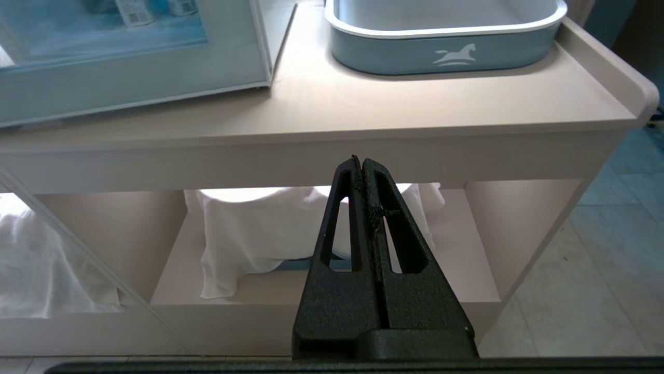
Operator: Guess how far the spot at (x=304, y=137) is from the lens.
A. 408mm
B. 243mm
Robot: A
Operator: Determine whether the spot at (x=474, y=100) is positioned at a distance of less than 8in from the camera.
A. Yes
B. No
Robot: B
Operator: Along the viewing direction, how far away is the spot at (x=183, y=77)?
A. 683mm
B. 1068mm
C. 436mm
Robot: C
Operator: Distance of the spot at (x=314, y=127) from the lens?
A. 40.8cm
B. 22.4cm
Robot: A
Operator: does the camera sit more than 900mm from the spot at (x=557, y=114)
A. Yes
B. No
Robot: B
